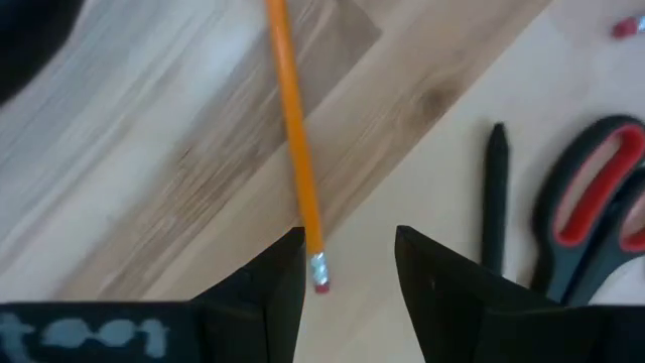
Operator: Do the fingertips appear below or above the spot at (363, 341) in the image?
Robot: Above.
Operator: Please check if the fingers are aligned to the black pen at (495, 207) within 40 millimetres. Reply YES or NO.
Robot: NO.
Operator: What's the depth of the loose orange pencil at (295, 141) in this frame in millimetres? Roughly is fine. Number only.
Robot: 136
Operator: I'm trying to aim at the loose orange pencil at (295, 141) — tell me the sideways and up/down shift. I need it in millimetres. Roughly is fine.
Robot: left by 22 / up by 26
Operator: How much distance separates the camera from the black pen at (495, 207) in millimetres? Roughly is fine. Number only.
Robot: 149
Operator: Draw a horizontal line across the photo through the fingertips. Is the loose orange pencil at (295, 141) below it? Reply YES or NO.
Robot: NO.
